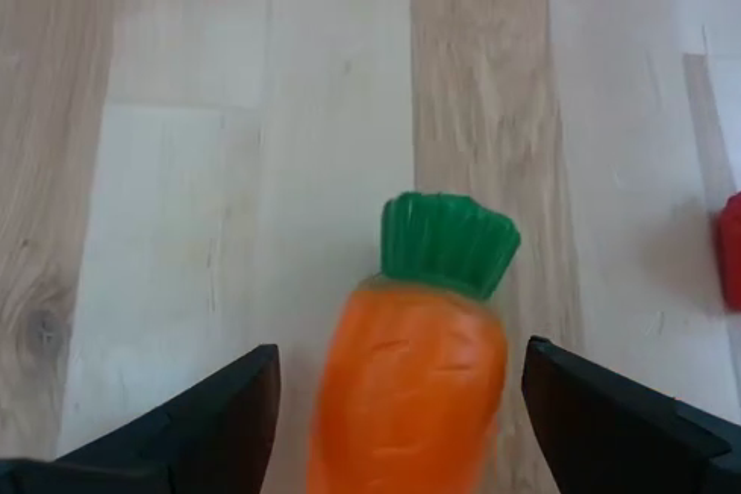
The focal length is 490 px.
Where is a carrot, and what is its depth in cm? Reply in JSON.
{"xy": [406, 402], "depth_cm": 9.1}
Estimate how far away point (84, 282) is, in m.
0.12
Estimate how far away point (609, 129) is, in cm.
15.1
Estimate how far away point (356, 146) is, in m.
0.14
